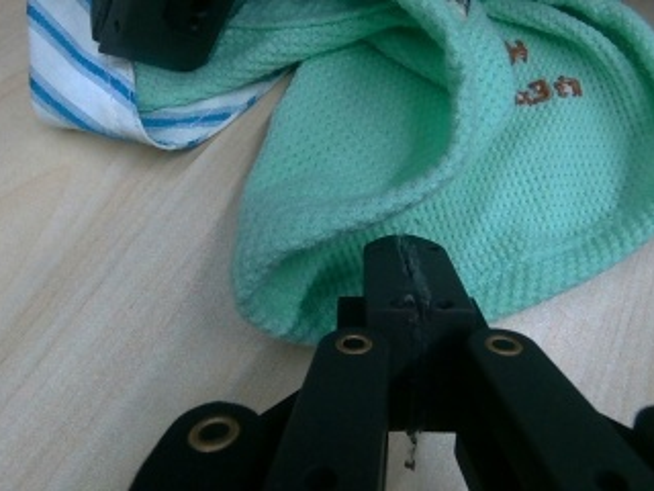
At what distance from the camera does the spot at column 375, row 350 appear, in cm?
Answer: 6.3 cm.
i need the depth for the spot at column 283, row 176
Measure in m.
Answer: 0.118 m.
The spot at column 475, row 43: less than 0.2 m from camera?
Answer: Yes.
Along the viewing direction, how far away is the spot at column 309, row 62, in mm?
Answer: 132 mm.
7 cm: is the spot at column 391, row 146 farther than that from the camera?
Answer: Yes.
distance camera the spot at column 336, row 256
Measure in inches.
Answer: 3.9 in.
